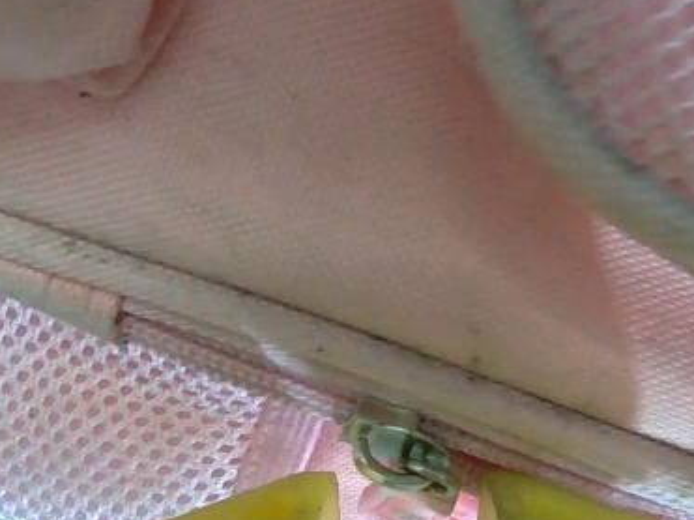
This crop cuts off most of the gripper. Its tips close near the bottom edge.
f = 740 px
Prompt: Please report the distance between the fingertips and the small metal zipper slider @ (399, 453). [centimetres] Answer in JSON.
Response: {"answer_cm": 1.4}

